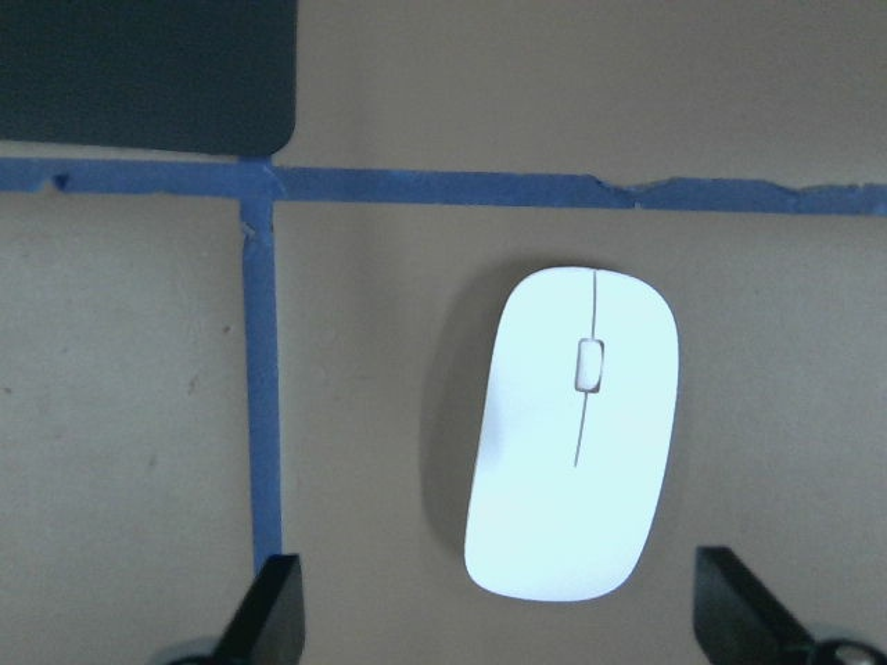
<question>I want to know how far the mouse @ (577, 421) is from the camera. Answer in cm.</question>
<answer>Its depth is about 19.8 centimetres.</answer>
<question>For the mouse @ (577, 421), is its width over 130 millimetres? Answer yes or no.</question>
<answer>No.</answer>
